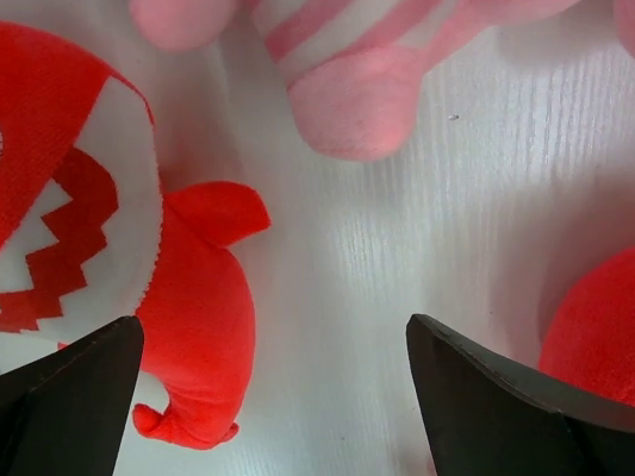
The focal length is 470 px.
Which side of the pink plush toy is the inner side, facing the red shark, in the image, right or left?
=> Left.
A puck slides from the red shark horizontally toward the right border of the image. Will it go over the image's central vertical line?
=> Yes.
